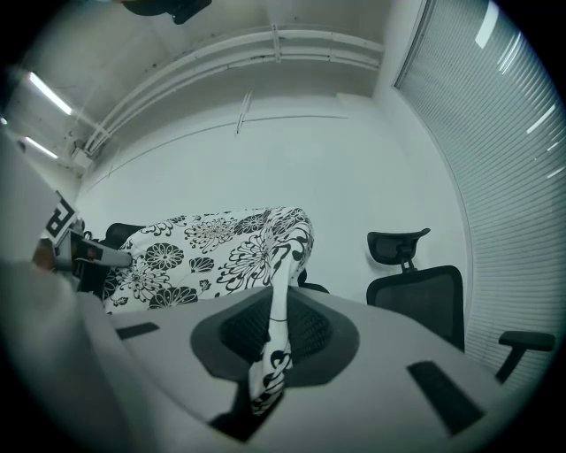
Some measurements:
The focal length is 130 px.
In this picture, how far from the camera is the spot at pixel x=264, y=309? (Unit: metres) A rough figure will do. Estimated at 0.09 m.
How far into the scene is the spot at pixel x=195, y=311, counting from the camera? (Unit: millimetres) Close to 62 mm.
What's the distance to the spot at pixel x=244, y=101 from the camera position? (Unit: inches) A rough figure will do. Close to 21 in.
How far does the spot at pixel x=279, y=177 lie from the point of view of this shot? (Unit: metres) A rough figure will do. Estimated at 0.38 m.
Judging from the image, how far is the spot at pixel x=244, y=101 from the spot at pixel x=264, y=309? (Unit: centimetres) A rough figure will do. My estimate is 82 cm.
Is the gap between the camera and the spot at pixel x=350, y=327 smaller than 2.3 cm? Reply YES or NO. NO
